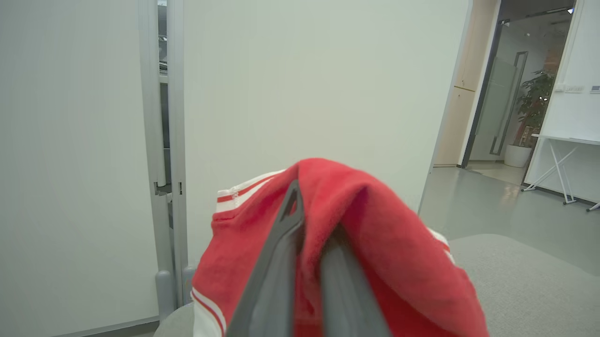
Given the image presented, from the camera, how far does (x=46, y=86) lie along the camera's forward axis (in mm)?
448

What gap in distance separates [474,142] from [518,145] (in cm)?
79.9

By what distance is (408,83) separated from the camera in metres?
0.834

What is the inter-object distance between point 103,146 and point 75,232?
22.9 cm

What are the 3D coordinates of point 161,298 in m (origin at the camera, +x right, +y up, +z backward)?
(-0.404, -0.383, -0.662)

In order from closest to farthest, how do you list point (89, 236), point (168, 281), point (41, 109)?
point (41, 109) < point (89, 236) < point (168, 281)

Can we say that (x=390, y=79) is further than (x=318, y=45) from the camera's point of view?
Yes

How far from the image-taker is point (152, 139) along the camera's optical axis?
56.1 cm

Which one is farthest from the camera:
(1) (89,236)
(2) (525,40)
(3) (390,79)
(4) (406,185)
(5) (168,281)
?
(2) (525,40)

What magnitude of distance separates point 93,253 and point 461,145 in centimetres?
422.1

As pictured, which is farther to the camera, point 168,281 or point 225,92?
point 168,281

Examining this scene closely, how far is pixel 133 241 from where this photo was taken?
605 millimetres

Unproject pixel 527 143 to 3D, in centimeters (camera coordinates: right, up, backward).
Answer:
(355.6, 37.4, -344.7)

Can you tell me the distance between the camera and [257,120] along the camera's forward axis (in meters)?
0.646

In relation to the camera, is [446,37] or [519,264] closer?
[519,264]

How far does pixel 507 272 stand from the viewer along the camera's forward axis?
549 mm

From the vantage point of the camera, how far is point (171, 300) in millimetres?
674

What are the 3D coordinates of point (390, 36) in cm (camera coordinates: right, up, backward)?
(30.1, 43.3, -74.6)

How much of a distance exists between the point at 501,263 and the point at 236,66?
33.97 inches

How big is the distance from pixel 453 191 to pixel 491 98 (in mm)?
1953

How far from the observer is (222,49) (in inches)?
22.15

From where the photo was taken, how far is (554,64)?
314.6cm

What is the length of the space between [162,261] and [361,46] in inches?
34.45
